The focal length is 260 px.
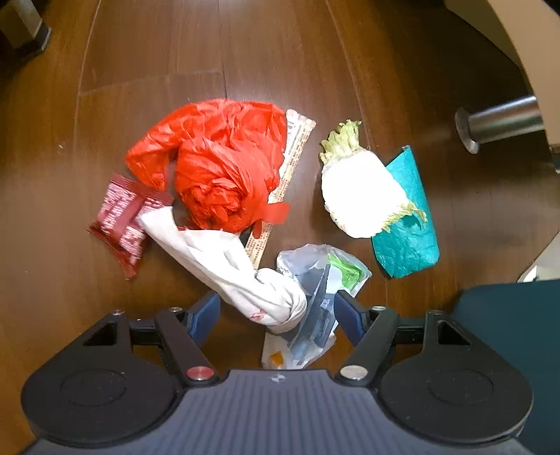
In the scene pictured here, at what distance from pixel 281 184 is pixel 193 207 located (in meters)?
0.082

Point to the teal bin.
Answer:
(508, 315)

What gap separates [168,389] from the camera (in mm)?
50

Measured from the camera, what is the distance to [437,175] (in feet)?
0.942

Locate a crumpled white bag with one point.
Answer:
(228, 266)

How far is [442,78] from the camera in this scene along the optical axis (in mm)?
296

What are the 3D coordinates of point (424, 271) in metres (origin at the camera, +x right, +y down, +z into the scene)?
(0.176, 0.046, 0.283)

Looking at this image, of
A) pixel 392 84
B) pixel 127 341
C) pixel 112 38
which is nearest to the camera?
pixel 127 341

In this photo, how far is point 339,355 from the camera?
246 mm

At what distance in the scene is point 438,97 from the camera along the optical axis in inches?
11.42

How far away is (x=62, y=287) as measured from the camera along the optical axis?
0.533ft

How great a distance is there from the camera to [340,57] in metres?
0.235

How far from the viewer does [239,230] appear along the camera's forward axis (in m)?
0.175

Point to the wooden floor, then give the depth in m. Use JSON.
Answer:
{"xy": [147, 63], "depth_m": 0.175}

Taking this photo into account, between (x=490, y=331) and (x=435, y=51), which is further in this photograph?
(x=435, y=51)

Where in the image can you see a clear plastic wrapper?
[315, 298]

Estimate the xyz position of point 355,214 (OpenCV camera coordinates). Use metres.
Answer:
(0.064, -0.015, 0.211)

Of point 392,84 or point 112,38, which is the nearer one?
point 112,38

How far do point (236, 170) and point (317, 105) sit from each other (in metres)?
0.127

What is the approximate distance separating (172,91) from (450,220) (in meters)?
0.352
